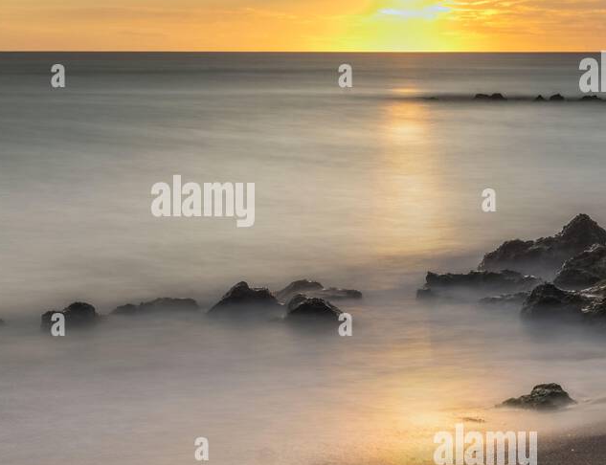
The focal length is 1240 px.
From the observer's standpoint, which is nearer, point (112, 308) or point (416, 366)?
point (416, 366)

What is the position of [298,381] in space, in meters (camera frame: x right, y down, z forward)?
(-0.06, 1.90, 15.87)

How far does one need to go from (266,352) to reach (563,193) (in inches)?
922

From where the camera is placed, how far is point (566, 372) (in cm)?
1594

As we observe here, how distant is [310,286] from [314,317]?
3.00 meters

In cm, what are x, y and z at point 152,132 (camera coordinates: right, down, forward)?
(-782, -521, 6439)

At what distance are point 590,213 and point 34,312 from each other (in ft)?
60.9

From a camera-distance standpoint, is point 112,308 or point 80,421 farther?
point 112,308

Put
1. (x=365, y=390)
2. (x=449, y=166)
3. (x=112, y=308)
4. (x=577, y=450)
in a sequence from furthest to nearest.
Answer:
(x=449, y=166)
(x=112, y=308)
(x=365, y=390)
(x=577, y=450)

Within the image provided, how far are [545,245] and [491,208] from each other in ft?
40.3

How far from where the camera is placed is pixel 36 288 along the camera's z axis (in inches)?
896

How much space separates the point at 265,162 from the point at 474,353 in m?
32.9

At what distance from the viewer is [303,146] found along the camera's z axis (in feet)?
188

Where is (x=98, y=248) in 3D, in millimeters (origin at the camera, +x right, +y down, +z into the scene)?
(-4545, 350, 27362)

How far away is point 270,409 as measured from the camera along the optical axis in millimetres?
14697

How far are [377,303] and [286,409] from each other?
6.92 metres

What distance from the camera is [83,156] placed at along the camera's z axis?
161 ft

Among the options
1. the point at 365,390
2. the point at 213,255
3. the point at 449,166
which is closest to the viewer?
the point at 365,390

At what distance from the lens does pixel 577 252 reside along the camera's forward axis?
22.8 meters

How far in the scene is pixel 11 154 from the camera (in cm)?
5021

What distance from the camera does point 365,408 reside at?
14725 millimetres

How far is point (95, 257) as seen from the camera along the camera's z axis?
26163 mm

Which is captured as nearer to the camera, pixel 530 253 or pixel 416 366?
pixel 416 366
